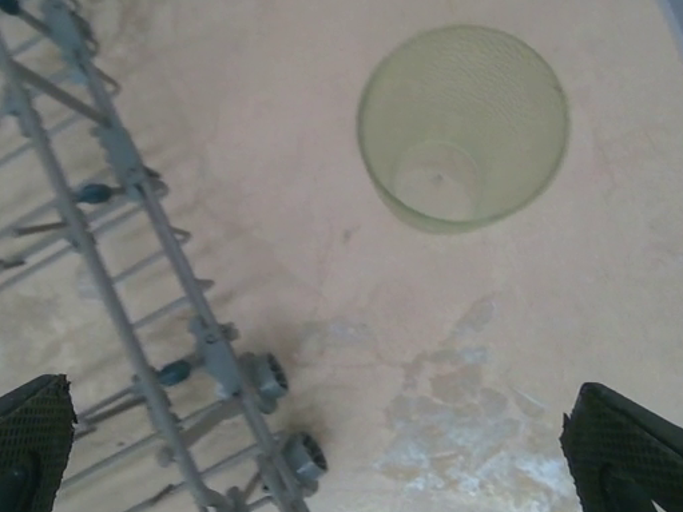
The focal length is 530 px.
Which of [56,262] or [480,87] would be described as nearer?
[480,87]

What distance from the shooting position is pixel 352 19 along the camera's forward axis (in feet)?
1.07

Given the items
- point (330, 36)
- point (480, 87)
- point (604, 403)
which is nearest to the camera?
point (604, 403)

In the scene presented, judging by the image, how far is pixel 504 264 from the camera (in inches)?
12.08

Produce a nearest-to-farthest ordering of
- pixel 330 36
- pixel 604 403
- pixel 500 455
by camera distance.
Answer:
pixel 604 403, pixel 500 455, pixel 330 36

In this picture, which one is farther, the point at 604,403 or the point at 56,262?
the point at 56,262

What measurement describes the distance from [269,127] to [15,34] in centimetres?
19.4

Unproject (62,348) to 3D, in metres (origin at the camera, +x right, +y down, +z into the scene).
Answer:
(-0.176, 0.058, 0.324)

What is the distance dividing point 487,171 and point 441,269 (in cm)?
6.3

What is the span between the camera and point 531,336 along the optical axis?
0.30 meters

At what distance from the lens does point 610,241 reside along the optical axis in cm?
30.3

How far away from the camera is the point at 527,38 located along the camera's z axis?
12.42 inches

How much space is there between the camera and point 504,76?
0.22 metres

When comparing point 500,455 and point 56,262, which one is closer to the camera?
point 500,455

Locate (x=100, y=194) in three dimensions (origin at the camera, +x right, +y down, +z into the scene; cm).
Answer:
(-10.1, -2.6, 21.4)

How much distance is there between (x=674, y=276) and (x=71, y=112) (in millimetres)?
378

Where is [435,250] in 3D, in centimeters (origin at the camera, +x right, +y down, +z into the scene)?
(5.4, -0.3, 31.1)

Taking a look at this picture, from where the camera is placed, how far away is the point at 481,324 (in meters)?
0.30

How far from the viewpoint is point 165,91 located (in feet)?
1.09

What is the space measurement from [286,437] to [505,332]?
0.14 metres

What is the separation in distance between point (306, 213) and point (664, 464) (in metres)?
0.26

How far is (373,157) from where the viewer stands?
21.1cm

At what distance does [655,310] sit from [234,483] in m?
0.26
